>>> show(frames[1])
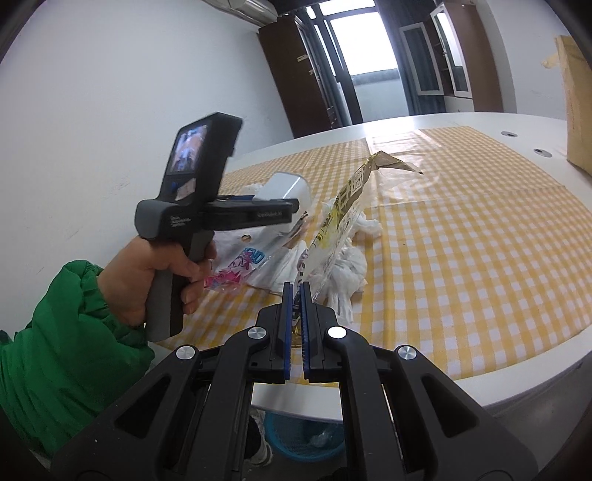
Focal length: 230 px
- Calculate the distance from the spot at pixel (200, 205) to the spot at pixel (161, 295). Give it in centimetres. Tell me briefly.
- Somewhere around 8.8 cm.
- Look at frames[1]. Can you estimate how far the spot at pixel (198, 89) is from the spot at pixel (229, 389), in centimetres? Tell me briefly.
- Close to 149.2 cm.
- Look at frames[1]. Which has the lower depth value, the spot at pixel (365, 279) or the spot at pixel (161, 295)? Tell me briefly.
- The spot at pixel (161, 295), I think.
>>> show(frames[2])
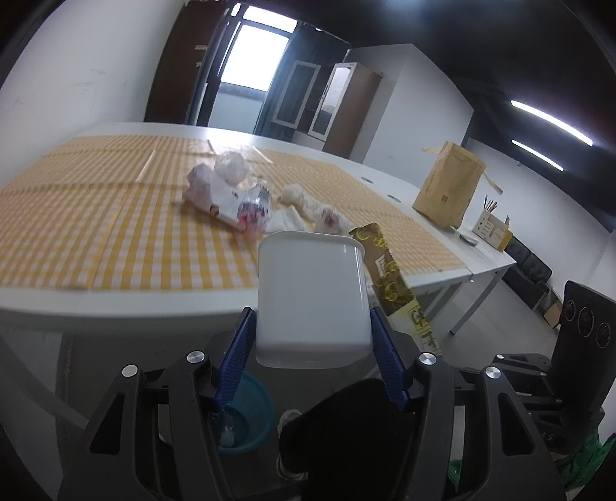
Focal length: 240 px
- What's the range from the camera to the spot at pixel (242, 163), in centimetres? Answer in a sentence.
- It's 39.5 cm away.
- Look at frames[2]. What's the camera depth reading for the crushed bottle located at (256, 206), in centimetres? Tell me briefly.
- Around 33.2 cm.
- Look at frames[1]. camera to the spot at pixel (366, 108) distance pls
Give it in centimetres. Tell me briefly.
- Depth: 303.6 cm.
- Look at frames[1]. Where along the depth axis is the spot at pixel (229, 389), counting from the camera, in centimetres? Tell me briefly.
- 5.2 cm or so.
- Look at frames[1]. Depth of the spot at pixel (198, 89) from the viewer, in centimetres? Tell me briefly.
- 107.9 cm or so.
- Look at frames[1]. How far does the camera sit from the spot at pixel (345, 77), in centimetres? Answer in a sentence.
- That's 266.6 cm.
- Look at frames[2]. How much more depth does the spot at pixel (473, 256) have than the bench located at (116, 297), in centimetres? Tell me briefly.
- by 55.4 cm
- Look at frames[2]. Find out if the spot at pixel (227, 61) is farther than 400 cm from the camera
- No
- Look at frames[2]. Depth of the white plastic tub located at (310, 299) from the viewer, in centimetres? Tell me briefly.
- About 10.8 cm from the camera.
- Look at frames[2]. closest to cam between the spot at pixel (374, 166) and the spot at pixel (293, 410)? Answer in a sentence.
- The spot at pixel (293, 410) is closer to the camera.
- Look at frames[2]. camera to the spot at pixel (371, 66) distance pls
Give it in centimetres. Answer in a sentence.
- Its depth is about 228.4 cm.
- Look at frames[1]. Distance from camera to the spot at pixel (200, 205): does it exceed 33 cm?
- No
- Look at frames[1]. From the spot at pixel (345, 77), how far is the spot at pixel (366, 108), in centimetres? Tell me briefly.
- About 61.6 cm, straight-line.
